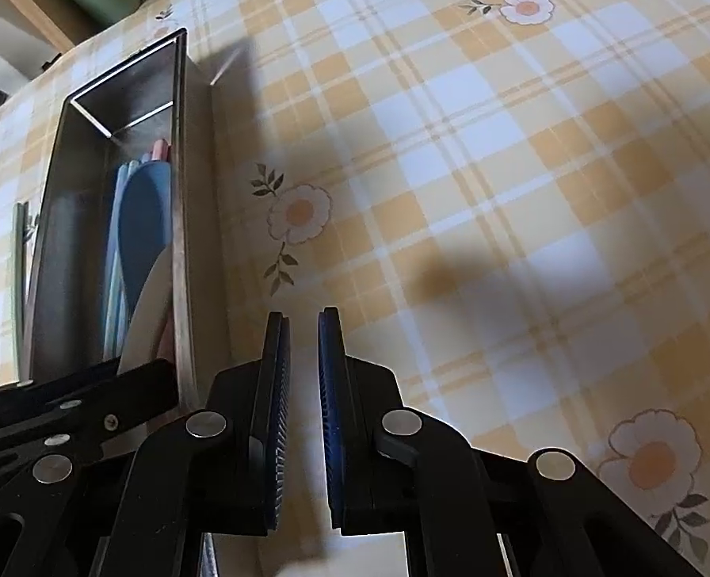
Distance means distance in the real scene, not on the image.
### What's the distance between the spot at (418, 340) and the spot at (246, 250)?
3.5 inches

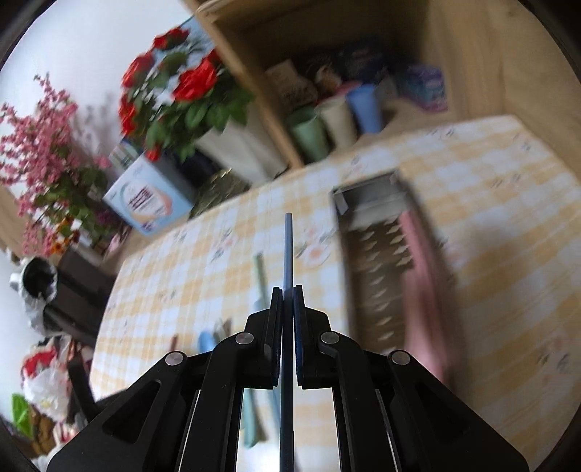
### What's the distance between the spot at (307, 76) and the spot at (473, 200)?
18.5 inches

